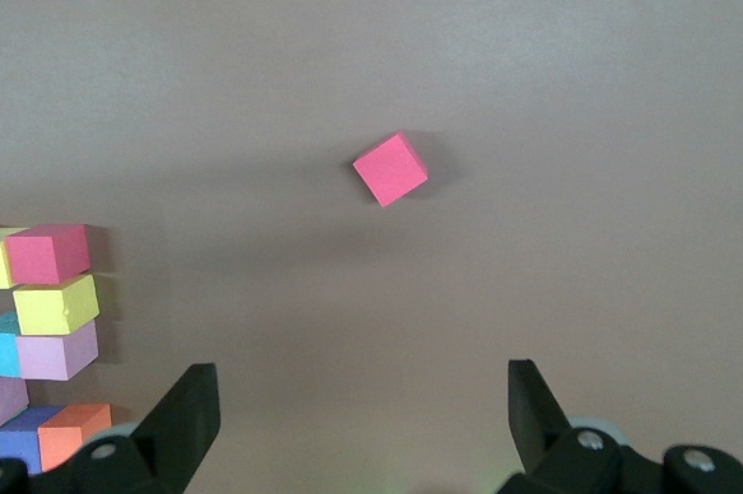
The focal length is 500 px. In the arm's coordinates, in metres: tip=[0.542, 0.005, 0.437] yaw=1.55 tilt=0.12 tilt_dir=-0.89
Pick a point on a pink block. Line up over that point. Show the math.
Pink block: pixel (391, 168)
Going straight down, the gripper lands at: (415, 177)
Offset right in the image ~ -0.025 m
Offset up in the image ~ 0.009 m
Image right, in the arm's axes = (cos(yaw), sin(yaw)) = (cos(1.55), sin(1.55)) = (0.021, 1.000)
Image up, in the arm's axes = (-sin(yaw), cos(yaw)) = (-1.000, 0.021)
Move = offset right * image right + offset up * image up = -0.025 * (0.021, 1.000) + 0.009 * (-1.000, 0.021) = (-0.010, -0.025) m
Target = tip + move = (0.542, 0.005) + (-0.010, -0.025) = (0.532, -0.020) m
Distance to move = sqrt((-0.010)**2 + (-0.025)**2) = 0.027 m
Already lined up (within 0.02 m)? 0.027 >= 0.02, so no
